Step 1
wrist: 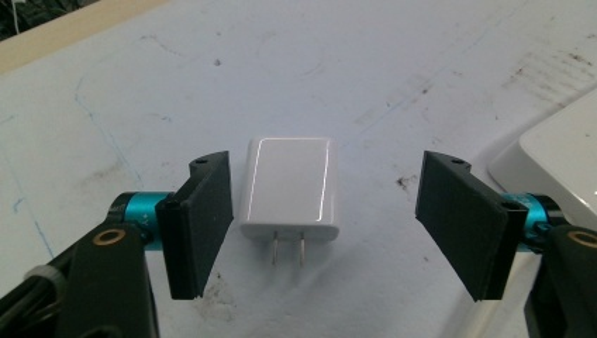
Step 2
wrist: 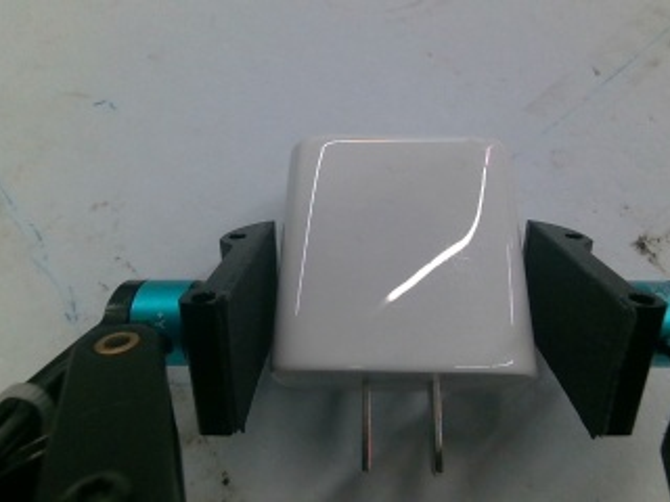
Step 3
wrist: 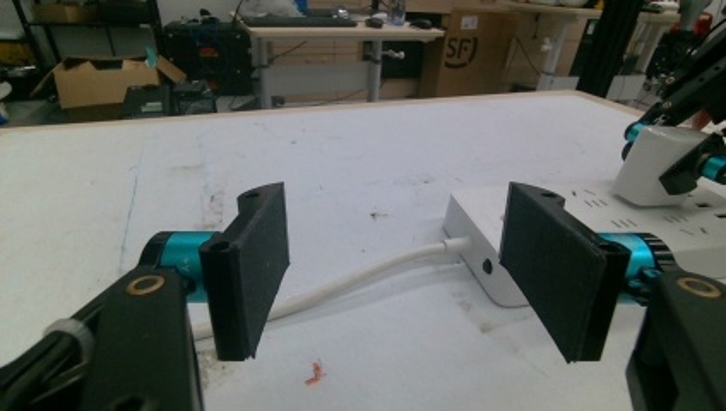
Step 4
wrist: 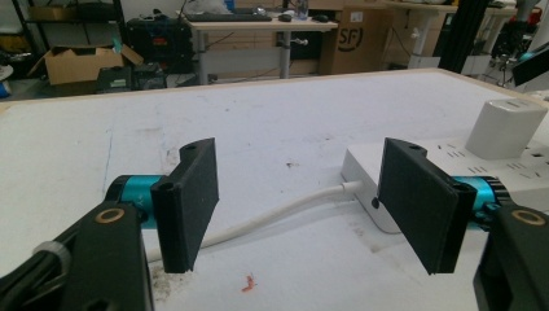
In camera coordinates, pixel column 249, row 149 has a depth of 0.311 m.
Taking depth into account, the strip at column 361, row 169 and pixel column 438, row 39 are 2.857 m apart.
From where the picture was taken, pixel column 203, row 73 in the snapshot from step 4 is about 1.802 m away.
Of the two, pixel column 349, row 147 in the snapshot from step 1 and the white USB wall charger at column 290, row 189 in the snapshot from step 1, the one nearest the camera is the white USB wall charger at column 290, row 189 in the snapshot from step 1.
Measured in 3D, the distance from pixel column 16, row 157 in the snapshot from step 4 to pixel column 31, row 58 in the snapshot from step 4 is 2.948 m.
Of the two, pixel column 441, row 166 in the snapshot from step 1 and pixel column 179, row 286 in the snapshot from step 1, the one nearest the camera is pixel column 179, row 286 in the snapshot from step 1.
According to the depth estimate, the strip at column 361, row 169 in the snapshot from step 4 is 0.238 m from the camera.
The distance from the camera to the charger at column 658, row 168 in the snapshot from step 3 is 0.247 m.
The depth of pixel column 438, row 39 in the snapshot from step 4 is 2.501 m.
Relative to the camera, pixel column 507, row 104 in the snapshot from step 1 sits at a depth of 0.205 m.
